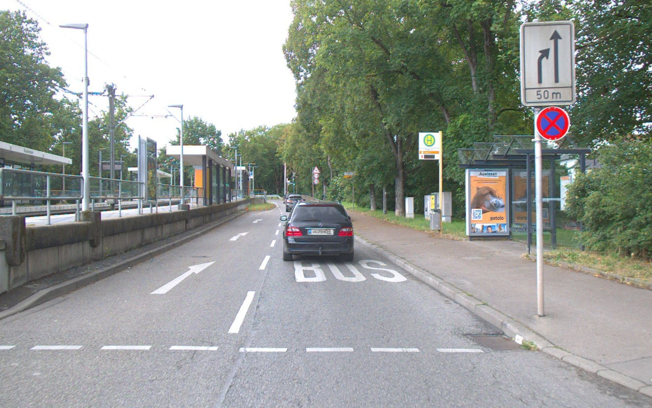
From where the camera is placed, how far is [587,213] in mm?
12358

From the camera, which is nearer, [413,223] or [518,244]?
[518,244]

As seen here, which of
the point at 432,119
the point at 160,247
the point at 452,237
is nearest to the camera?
the point at 160,247

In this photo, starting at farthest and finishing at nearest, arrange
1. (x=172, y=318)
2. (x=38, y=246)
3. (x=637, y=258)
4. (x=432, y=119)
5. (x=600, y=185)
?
(x=432, y=119) > (x=600, y=185) > (x=637, y=258) > (x=38, y=246) > (x=172, y=318)

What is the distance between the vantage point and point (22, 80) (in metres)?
51.0

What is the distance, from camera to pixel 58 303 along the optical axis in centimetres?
857

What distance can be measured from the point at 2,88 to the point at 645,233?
151 ft

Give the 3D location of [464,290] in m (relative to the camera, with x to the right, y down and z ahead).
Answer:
(2.25, 1.34, 9.22)

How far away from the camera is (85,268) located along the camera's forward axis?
1114 cm

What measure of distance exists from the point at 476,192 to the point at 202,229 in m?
12.0

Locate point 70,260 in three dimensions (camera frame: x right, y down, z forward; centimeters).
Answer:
(-481, 101, 1077)

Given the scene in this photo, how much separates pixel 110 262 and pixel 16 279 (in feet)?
12.4

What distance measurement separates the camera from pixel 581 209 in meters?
13.0

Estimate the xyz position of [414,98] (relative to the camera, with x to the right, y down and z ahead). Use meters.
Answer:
(3.54, -4.01, 22.64)

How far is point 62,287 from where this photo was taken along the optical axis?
9.17m

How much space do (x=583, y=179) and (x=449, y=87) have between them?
33.2 feet

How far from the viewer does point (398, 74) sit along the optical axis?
24.4 meters

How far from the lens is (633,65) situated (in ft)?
51.8

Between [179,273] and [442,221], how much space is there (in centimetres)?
1518

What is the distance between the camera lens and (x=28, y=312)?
7757mm

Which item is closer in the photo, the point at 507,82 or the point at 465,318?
the point at 465,318

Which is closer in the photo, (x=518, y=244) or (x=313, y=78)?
(x=518, y=244)

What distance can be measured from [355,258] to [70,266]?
250 inches
